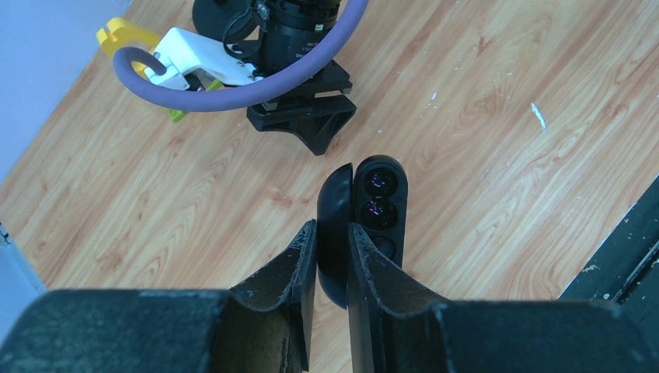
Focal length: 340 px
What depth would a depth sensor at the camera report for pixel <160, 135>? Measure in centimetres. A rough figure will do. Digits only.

47

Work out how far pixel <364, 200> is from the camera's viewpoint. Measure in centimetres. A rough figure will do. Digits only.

14

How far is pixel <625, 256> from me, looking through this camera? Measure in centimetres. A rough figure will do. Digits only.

31

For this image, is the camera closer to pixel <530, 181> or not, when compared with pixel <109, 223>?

Yes.

